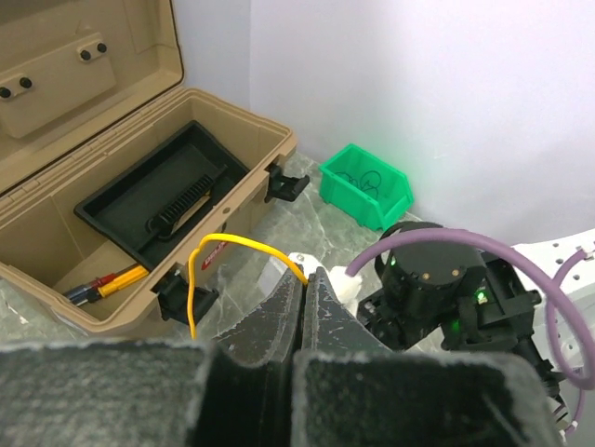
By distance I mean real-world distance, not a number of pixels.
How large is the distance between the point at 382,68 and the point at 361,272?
38.0 cm

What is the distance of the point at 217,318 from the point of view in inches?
25.92

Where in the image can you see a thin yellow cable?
(249, 243)

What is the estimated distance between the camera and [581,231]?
0.684 m

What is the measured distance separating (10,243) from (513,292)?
60.7 cm

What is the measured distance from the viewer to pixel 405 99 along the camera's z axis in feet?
2.435

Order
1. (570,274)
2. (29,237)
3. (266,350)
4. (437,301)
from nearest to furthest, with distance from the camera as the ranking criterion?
(266,350) → (437,301) → (570,274) → (29,237)

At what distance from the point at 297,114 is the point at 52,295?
2.061ft

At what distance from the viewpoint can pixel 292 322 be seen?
92mm

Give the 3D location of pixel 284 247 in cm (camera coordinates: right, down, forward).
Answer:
(-2.4, 4.5, 76.5)

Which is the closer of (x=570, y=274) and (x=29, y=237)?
(x=570, y=274)

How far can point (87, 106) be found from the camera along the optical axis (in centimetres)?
63.1

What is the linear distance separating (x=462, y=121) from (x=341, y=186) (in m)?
0.252

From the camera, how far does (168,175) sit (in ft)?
2.453

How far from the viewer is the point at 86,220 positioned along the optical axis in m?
0.609

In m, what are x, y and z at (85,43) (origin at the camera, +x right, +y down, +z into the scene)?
(-0.294, -0.250, 0.577)

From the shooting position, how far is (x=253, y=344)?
78mm

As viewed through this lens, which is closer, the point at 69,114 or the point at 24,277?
the point at 24,277
